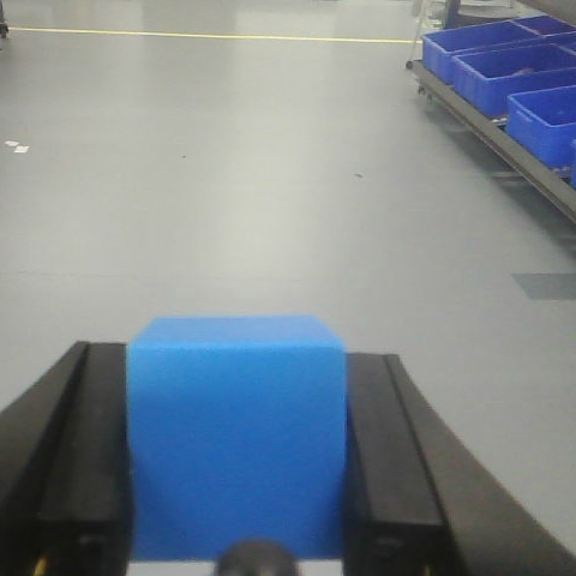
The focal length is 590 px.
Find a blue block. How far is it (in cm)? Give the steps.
Position in the image: (238, 399)
Opposite edges: (235, 317), (238, 539)
Apparent size = sqrt((238 - 235)**2 + (539 - 317)**2) = 222 px
Real size ~ 3.8 cm
Depth = focal length * real size / apparent size = 590 * 3.8 / 222 = 10.1 cm
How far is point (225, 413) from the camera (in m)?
0.095
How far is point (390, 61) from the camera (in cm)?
358.8
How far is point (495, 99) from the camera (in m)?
2.278
